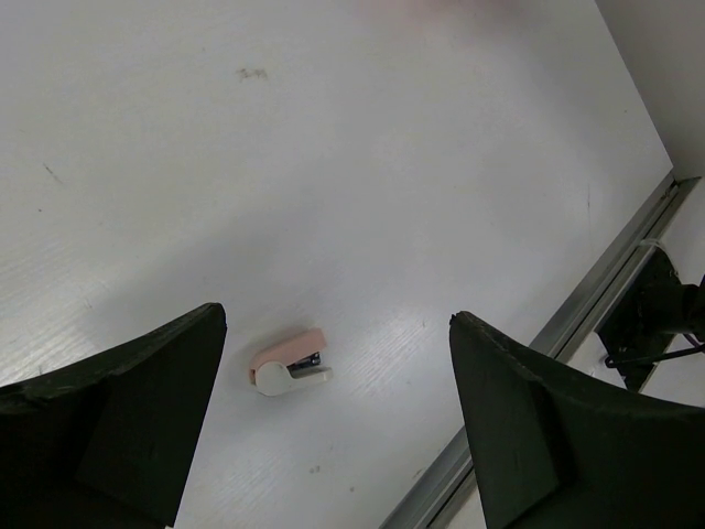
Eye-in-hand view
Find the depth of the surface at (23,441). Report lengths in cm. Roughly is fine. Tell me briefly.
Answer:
From the viewpoint of this photo, the surface at (23,441) is 6 cm away.
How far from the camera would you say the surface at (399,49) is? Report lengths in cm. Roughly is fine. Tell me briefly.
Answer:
The surface at (399,49) sits 45 cm from the camera.
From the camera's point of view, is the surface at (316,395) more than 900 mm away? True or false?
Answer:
False.
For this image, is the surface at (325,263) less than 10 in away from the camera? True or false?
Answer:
False.
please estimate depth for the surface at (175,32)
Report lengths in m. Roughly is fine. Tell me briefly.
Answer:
The surface at (175,32) has a depth from the camera of 0.34 m.
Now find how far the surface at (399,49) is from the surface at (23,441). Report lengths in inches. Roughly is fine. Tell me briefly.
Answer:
From the surface at (23,441) to the surface at (399,49) it is 19 in.
